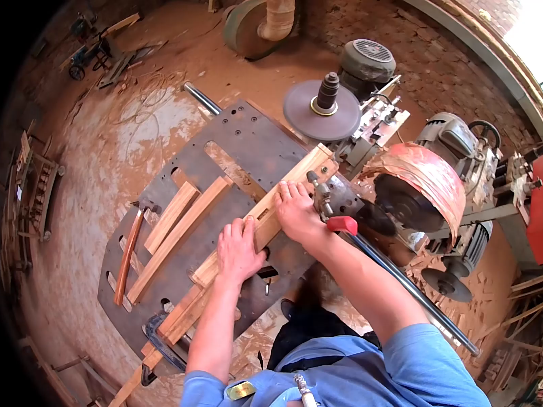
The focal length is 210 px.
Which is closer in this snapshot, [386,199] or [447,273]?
[386,199]

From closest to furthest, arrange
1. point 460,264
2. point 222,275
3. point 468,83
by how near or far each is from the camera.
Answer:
point 222,275, point 460,264, point 468,83

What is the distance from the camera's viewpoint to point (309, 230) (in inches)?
15.04

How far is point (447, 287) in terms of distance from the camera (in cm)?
48.7

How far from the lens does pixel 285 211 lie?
0.426 meters

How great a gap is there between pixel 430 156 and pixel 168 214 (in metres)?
0.624

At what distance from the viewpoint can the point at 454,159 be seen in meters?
0.336

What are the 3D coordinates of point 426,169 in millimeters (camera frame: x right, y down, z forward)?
(272, -64, 293)

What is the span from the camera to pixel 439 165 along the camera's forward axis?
28.7cm

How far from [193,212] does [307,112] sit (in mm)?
420

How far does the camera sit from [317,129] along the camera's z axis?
0.569m

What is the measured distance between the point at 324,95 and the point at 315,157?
0.182 m

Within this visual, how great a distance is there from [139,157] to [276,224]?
1586 mm

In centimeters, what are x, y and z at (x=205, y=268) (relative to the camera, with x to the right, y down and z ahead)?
(-16.8, 15.8, 48.4)

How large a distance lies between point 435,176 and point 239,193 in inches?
18.12

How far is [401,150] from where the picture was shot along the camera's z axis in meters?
0.345

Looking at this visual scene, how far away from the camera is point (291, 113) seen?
22.60 inches

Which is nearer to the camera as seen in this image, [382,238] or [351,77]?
[351,77]

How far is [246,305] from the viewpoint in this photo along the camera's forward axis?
49.5 cm

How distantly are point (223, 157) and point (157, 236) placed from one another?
288mm

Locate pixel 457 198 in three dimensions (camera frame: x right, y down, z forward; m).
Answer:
(0.342, -0.013, 0.275)

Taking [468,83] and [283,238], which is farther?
[468,83]

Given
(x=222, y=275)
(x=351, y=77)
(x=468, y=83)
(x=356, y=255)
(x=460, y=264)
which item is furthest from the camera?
(x=468, y=83)
